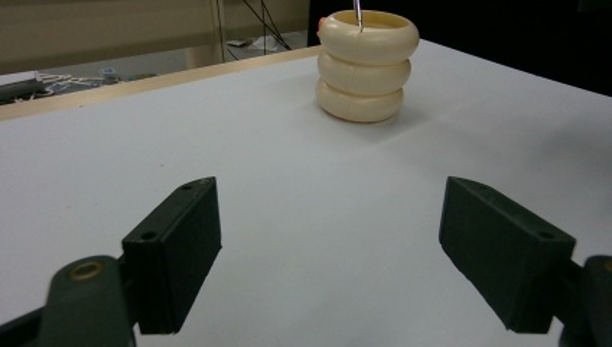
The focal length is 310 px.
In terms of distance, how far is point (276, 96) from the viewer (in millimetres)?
399

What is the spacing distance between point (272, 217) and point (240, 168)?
66 mm

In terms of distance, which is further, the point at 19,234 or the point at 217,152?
the point at 217,152

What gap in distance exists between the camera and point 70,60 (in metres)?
1.222

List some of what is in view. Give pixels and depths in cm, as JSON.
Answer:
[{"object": "pot", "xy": [368, 65], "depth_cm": 31.0}]

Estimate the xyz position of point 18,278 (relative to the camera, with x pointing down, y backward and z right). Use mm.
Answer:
(63, -186, -172)

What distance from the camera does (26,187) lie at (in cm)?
24.6

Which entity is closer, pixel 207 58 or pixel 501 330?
pixel 501 330

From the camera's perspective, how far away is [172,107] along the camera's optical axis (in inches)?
14.23

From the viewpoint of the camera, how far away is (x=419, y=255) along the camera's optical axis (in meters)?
0.218

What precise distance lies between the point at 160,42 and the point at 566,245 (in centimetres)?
165.7

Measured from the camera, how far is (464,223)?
0.297 feet

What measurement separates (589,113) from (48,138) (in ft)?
2.067

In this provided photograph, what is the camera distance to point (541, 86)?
47.1 centimetres

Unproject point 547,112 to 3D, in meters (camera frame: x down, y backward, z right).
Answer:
(-0.080, -0.403, 0.314)

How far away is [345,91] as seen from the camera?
333mm

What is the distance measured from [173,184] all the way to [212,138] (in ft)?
0.244

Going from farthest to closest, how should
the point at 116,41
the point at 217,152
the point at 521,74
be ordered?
1. the point at 116,41
2. the point at 521,74
3. the point at 217,152
